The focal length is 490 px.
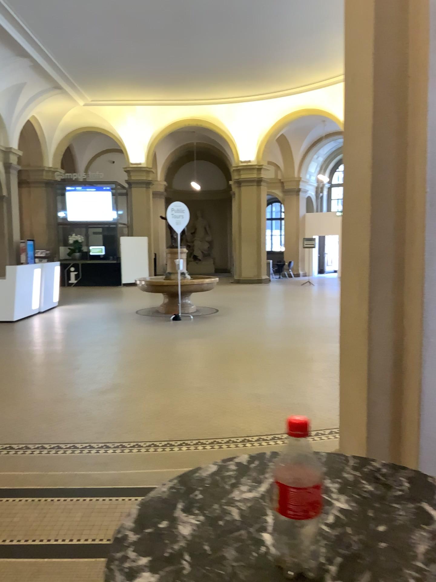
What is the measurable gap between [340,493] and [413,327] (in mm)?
1600

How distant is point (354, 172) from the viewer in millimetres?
2480

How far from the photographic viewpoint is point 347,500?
2.72ft

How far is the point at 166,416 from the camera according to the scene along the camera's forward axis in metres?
4.33

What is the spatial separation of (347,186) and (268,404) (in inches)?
102

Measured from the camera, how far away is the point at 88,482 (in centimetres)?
317

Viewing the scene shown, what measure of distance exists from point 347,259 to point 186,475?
1.95m

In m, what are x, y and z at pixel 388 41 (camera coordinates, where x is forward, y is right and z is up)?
(2.30, 0.81, 1.15)

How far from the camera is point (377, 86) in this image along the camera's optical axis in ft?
7.59

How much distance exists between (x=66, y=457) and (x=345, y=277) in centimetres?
242

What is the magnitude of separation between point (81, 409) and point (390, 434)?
2.96 m

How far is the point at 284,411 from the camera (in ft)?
14.5

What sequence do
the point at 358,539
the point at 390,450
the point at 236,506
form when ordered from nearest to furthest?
the point at 358,539 < the point at 236,506 < the point at 390,450

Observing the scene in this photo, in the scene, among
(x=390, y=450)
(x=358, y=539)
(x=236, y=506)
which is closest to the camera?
(x=358, y=539)

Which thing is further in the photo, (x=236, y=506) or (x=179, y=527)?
(x=236, y=506)

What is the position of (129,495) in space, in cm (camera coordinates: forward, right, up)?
(299, -54, -130)

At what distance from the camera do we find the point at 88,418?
4289 mm

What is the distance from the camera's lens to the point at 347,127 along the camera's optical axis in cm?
260

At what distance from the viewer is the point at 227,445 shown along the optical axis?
3803 millimetres

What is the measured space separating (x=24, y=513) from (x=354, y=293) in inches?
88.7

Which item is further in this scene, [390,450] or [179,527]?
[390,450]

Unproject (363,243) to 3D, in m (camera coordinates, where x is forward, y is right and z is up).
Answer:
(2.45, 0.74, 0.21)
